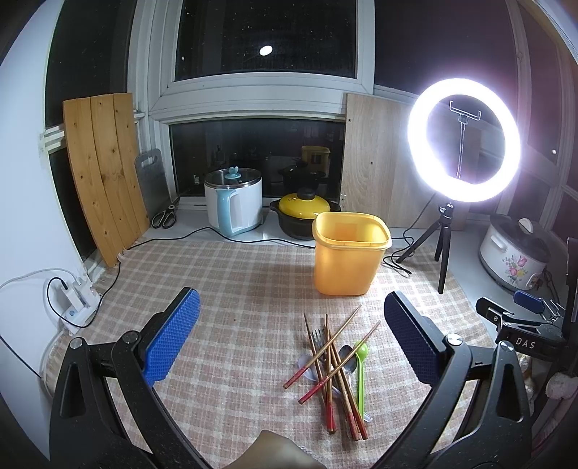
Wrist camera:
How distant is the wooden chopstick seen at column 293, row 378 from the grey cutting board seen at column 147, row 163? (Unit: centimetres) A rough figure will do. Say it as you would aloud.
=> seventy-one centimetres
Not the length, the width: how wide is the yellow container seen at column 352, row 243? (Unit: centimetres) A rough figure will do. Say it as you would aloud.
=> twelve centimetres
What's the distance from my viewpoint to the green spoon? (Unit: centimetres) A rough figure will do. Say it as you would aloud.
=> thirty-one centimetres
